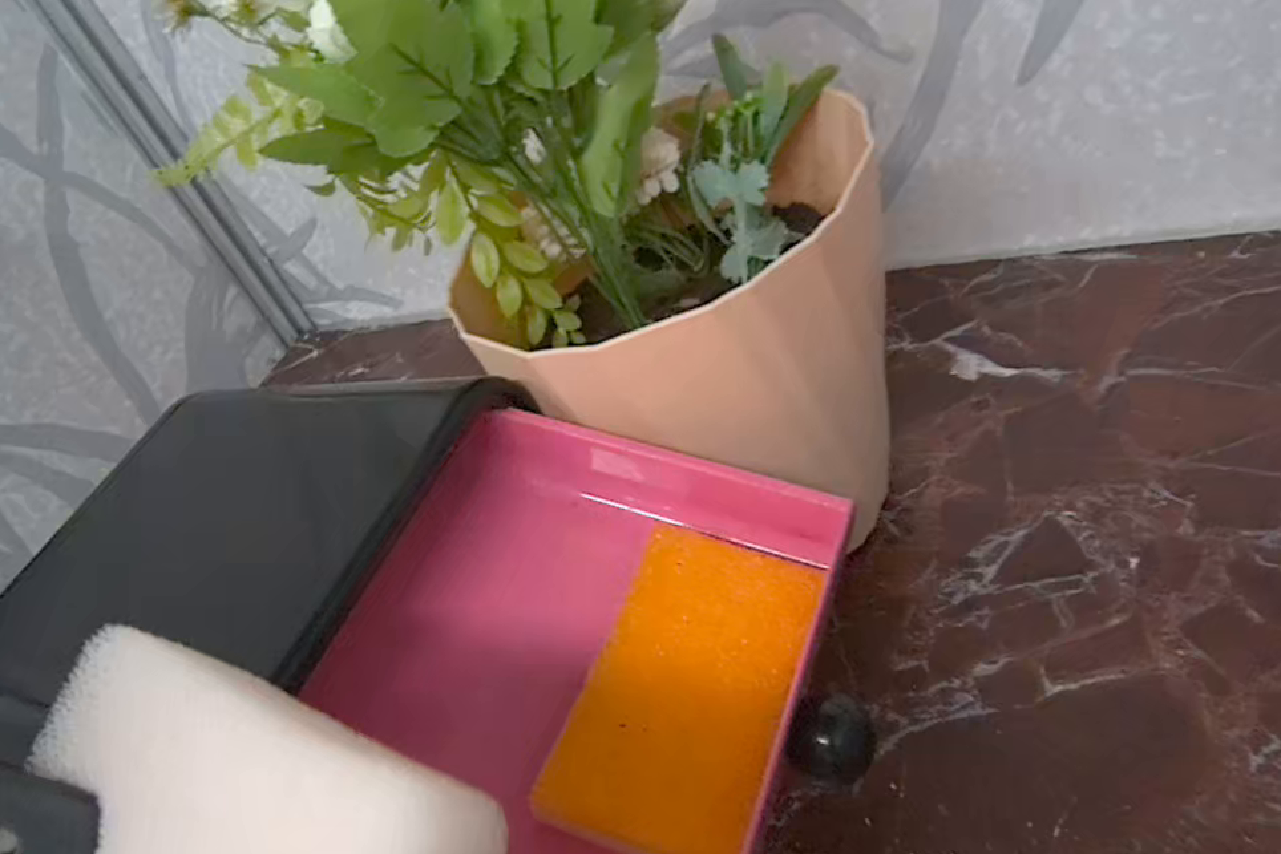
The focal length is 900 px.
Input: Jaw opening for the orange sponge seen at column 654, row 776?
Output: About 0.068 meters across.
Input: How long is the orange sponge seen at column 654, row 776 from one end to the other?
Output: Around 0.114 meters, longest side.
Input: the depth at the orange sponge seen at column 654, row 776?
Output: Roughly 0.291 meters.
